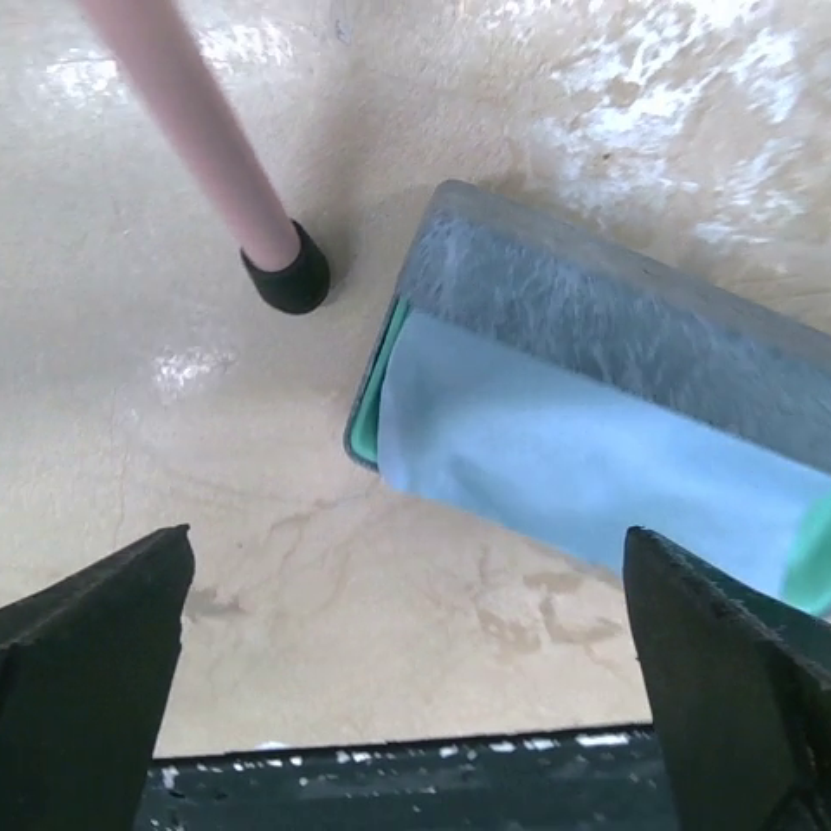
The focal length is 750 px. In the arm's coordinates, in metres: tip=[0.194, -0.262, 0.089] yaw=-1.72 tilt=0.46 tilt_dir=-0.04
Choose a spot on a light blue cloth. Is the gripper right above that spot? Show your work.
Light blue cloth: at (513, 440)
Going straight down, the gripper lands at: (426, 424)
Offset right in the picture: about 0.024 m
Offset up in the picture: about -0.006 m
Picture right, in the arm's axes = (cos(yaw), sin(yaw)) = (cos(-1.72), sin(-1.72)) = (-0.149, -0.989)
Picture up, in the arm's axes = (-sin(yaw), cos(yaw)) = (0.989, -0.149)
Move = offset right * picture right + offset up * picture up = 0.024 * (-0.149, -0.989) + (-0.006) * (0.989, -0.149) = (-0.010, -0.023) m
Goal = tip + move = (0.194, -0.262) + (-0.010, -0.023) = (0.184, -0.285) m
Distance to move = sqrt((-0.010)^2 + (-0.023)^2) = 0.025 m
Lined up (within 0.02 m)? 0.025 >= 0.02, so no
